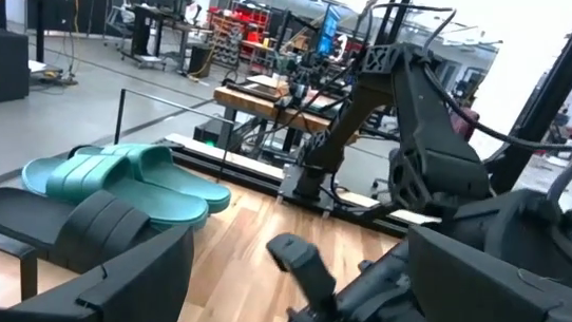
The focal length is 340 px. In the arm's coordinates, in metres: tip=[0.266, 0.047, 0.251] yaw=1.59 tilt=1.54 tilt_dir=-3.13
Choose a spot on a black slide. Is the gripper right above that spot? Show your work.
Black slide: pixel (81, 233)
Where the gripper would land: below the picture
Offset right in the picture ≈ -0.173 m
Offset up in the picture ≈ 0.208 m
Picture right, in the arm's axes = (cos(yaw), sin(yaw)) = (cos(1.59), sin(1.59)) = (-0.019, 1.000)
Picture up, in the arm's axes = (-sin(yaw), cos(yaw)) = (-1.000, -0.019)
Move = offset right × picture right + offset up × picture up = -0.173 × (-0.019, 1.000) + 0.208 × (-1.000, -0.019) = (-0.205, -0.177) m
Goal = tip + move = (0.266, 0.047) + (-0.205, -0.177) = (0.061, -0.130) m
Distance to move = √((-0.205)² + (-0.177)²) = 0.271 m
Lined up (within 0.02 m)? 0.271 ≥ 0.02, so no
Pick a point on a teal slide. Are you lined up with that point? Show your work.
Teal slide: pixel (65, 180)
Where the gripper would land: below the picture
Offset right in the picture ≈ -0.245 m
Offset up in the picture ≈ 0.308 m
Picture right, in the arm's axes = (cos(yaw), sin(yaw)) = (cos(1.59), sin(1.59)) = (-0.019, 1.000)
Picture up, in the arm's axes = (-sin(yaw), cos(yaw)) = (-1.000, -0.019)
Move = offset right × picture right + offset up × picture up = -0.245 × (-0.019, 1.000) + 0.308 × (-1.000, -0.019) = (-0.303, -0.251) m
Goal = tip + move = (0.266, 0.047) + (-0.303, -0.251) = (-0.037, -0.204) m
Distance to move = √((-0.303)² + (-0.251)²) = 0.393 m
Lined up (within 0.02 m)? 0.393 ≥ 0.02, so no
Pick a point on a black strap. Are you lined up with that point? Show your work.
Black strap: pixel (102, 226)
Where the gripper would land: below the picture
Offset right in the picture ≈ -0.158 m
Offset up in the picture ≈ 0.222 m
Picture right, in the arm's axes = (cos(yaw), sin(yaw)) = (cos(1.59), sin(1.59)) = (-0.019, 1.000)
Picture up, in the arm's axes = (-sin(yaw), cos(yaw)) = (-1.000, -0.019)
Move = offset right × picture right + offset up × picture up = -0.158 × (-0.019, 1.000) + 0.222 × (-1.000, -0.019) = (-0.219, -0.162) m
Goal = tip + move = (0.266, 0.047) + (-0.219, -0.162) = (0.047, -0.115) m
Distance to move = √((-0.219)² + (-0.162)²) = 0.272 m
Lined up (within 0.02 m)? 0.272 ≥ 0.02, so no
